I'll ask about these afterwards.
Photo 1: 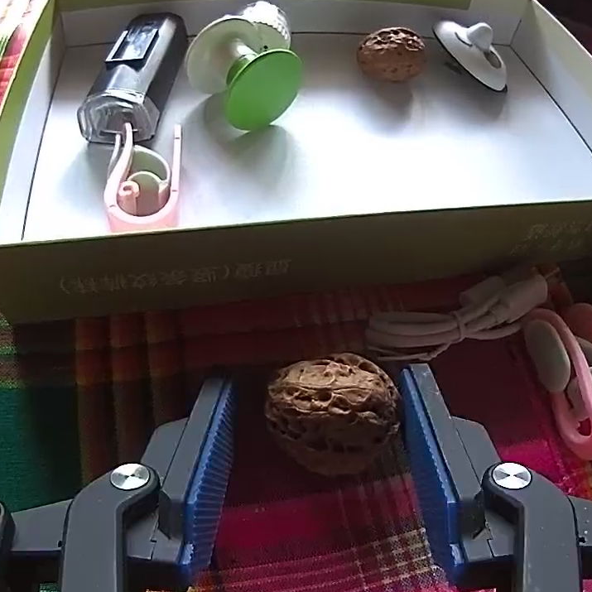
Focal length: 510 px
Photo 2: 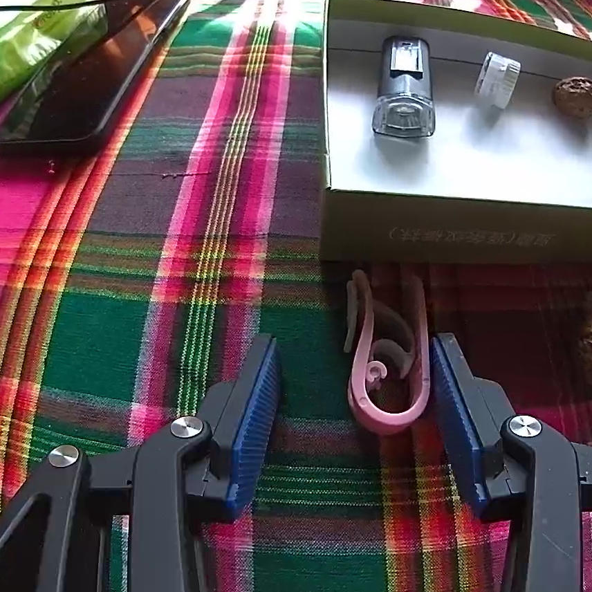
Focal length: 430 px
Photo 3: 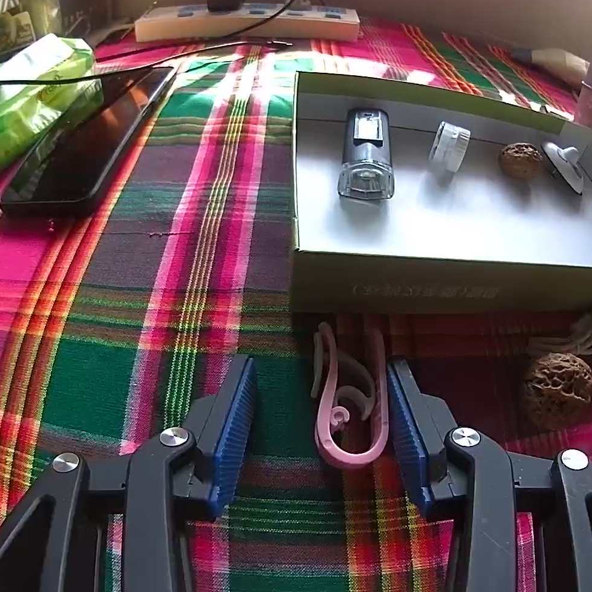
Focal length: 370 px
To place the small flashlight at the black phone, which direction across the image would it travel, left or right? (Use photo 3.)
left
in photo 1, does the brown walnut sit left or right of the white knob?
left
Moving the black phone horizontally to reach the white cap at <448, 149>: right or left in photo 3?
right
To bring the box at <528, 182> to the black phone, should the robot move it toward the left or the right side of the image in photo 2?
left
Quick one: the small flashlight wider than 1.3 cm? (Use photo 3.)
yes
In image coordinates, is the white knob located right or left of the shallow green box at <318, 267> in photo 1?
right
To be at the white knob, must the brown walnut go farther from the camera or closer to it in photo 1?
farther
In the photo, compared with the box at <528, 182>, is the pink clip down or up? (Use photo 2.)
down
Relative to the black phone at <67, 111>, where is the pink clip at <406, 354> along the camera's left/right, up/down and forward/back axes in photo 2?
right: 15.7 cm, down: 9.8 cm, back: 4.2 cm
